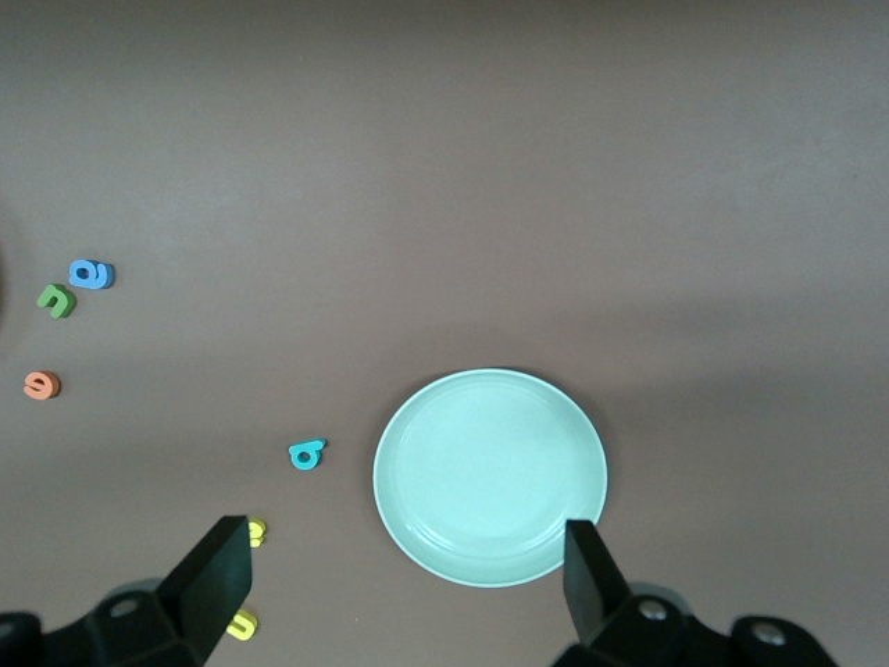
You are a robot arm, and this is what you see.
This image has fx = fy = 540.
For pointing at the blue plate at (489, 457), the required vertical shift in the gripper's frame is down.
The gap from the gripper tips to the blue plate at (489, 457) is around 0.319 m.
